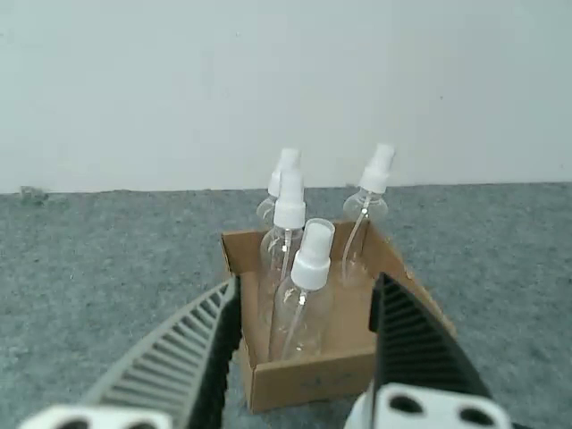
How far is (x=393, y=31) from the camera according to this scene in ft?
1.454

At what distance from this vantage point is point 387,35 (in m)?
0.445

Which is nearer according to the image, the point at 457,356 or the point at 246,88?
the point at 457,356

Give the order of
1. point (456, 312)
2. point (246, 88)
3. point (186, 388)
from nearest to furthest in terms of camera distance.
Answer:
1. point (186, 388)
2. point (456, 312)
3. point (246, 88)

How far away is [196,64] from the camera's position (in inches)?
17.49

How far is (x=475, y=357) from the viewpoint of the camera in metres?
0.302

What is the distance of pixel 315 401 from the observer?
0.273 m

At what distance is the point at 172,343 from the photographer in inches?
3.67

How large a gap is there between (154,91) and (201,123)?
0.063 meters

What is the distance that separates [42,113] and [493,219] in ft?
1.687

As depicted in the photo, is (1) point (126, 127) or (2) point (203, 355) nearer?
(2) point (203, 355)

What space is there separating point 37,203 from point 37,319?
16.0 cm

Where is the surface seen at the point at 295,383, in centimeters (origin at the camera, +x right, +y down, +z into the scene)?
(0.7, 10.7, 26.1)

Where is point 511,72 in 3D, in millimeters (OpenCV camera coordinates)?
(270, -172, 481)

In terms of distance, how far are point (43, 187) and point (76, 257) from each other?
0.186 meters

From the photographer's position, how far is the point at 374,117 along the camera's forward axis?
0.510 m

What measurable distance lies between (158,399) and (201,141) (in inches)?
17.79

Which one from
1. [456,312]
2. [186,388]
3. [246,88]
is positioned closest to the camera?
[186,388]

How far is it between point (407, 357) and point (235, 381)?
218 mm

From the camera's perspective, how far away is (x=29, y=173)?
1.605 feet

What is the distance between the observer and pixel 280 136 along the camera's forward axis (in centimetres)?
51.4

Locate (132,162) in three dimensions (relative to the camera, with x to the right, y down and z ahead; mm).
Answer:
(-189, -69, 502)
